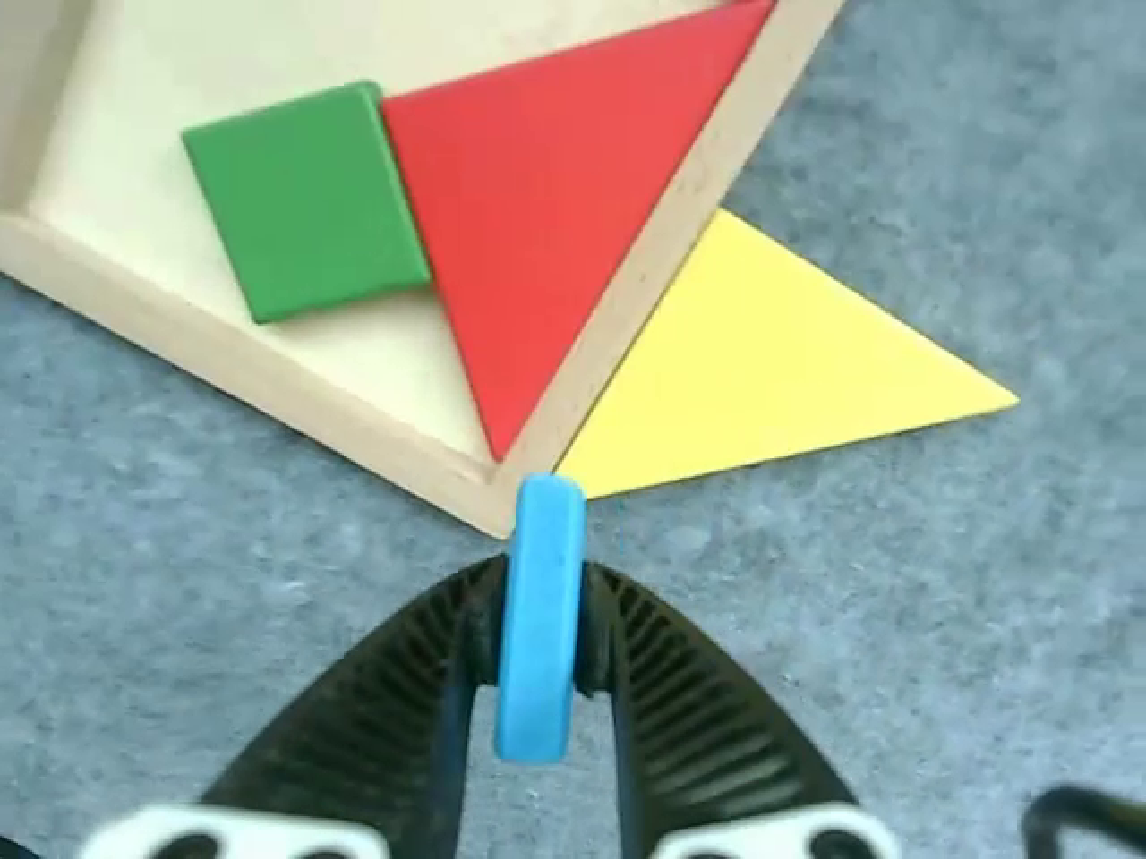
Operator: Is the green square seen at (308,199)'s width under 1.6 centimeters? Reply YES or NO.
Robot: NO
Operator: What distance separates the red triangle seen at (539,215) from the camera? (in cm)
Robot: 14.3 centimeters
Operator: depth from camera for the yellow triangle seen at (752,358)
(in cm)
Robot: 15.1 centimeters
